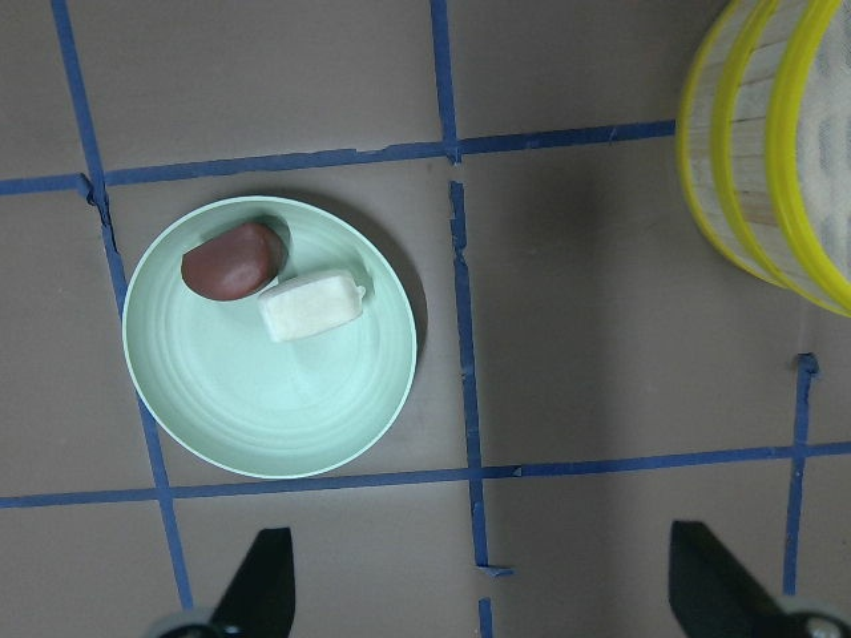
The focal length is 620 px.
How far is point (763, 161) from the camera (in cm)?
29.5
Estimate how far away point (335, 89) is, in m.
0.40
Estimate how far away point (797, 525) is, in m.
0.47
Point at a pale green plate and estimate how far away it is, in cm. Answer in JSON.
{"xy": [263, 408], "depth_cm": 45.1}
